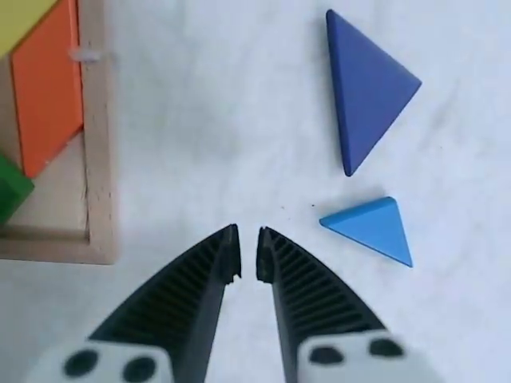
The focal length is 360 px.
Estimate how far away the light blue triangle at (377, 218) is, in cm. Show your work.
Physical span ~ 2.4 cm
Endpoints: (365, 245), (388, 196)
Span in the image = sqrt((388 - 365)**2 + (245 - 196)**2) = 54 px
Distance from the camera = focal length * physical span / span in the image = 360 * 2.4 / 54 = 16.0 cm
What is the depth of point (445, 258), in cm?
17.2
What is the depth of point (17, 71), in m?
0.14
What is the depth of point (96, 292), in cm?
17.3
